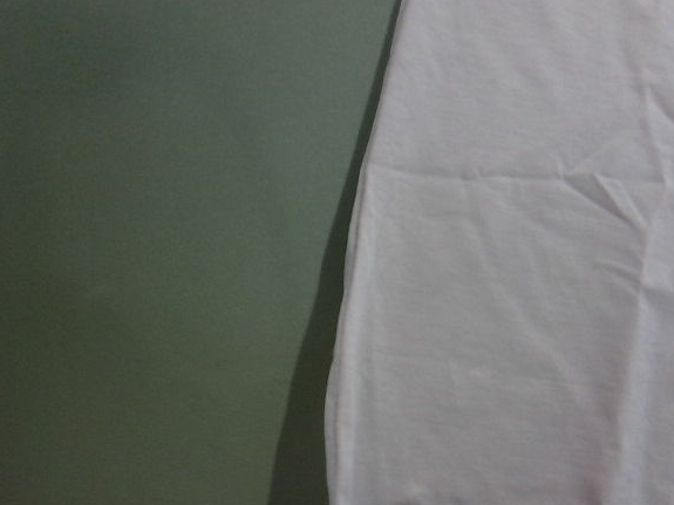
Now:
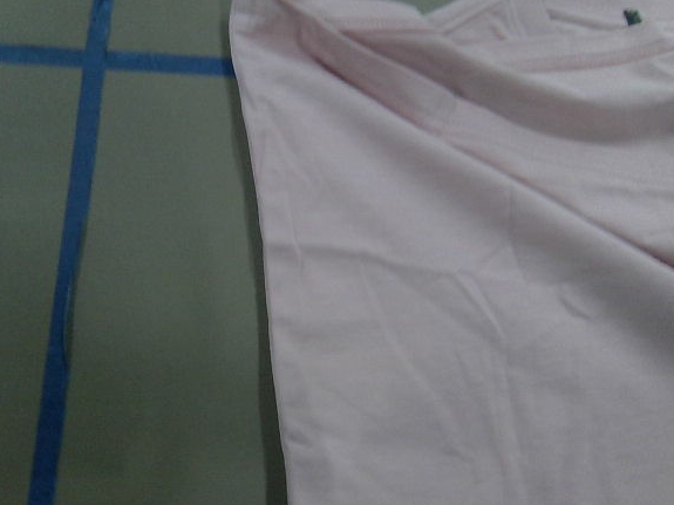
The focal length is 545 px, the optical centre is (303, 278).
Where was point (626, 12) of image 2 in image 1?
out of view
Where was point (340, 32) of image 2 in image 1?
out of view
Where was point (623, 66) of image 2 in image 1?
out of view
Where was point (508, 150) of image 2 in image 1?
out of view
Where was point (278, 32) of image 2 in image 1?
out of view
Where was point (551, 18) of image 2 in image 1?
out of view
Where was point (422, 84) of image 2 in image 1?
out of view
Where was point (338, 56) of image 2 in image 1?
out of view
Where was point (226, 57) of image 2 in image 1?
out of view
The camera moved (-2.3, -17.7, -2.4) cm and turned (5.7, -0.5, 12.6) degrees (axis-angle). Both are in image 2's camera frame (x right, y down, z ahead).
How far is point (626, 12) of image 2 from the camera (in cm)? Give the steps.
Match in image 1: out of view, so can't triangulate
Depth ≈ 28.3 cm
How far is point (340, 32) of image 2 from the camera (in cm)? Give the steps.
Match in image 1: out of view, so can't triangulate
Depth ≈ 26.5 cm
